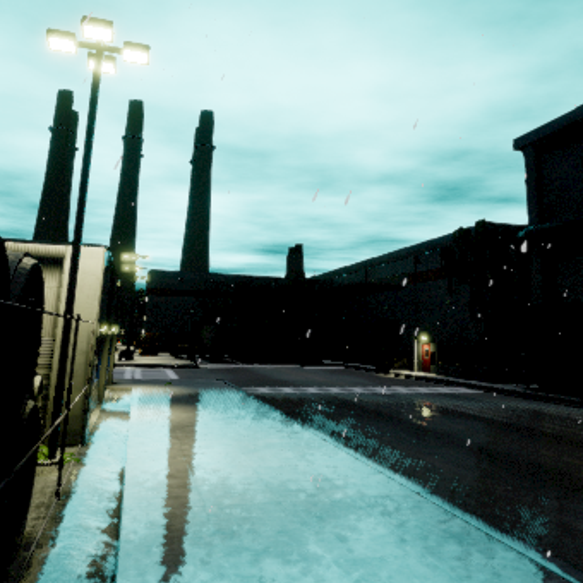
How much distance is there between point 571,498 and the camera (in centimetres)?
1130

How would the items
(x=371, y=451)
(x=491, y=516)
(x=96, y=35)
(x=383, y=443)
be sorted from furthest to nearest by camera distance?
(x=383, y=443)
(x=371, y=451)
(x=96, y=35)
(x=491, y=516)

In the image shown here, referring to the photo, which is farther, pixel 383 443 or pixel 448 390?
pixel 448 390

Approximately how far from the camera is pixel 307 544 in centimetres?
782

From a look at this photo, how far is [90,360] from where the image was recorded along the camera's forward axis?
577 inches

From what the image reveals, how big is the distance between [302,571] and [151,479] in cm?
486

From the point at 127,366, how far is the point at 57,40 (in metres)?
37.9

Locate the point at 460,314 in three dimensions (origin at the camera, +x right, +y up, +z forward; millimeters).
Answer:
(12754, -1512, 41425)

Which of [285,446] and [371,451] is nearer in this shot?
[285,446]

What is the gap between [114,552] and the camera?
8318 millimetres

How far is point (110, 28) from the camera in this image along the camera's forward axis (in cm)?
1236

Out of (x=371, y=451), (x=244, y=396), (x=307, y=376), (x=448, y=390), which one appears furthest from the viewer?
(x=307, y=376)

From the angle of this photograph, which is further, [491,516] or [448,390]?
[448,390]

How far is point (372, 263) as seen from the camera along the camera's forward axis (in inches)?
2245

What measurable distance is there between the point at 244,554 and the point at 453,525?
326 centimetres

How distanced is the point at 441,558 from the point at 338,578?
1.51m

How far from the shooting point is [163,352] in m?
74.7

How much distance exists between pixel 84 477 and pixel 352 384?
2609 centimetres

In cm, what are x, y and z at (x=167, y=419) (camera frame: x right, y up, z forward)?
(-391, -391, 1832)

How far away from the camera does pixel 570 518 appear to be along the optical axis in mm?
10014

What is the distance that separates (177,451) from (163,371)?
32.0 m

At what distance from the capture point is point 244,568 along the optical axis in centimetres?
702

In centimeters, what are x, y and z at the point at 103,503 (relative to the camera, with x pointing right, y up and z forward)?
(-325, -360, 1029)
